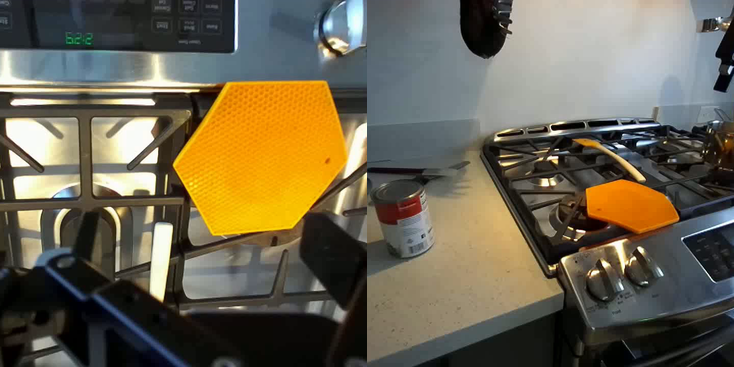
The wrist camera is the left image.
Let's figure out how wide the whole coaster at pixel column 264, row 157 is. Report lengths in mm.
183mm
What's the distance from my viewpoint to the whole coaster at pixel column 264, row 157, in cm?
38.2cm
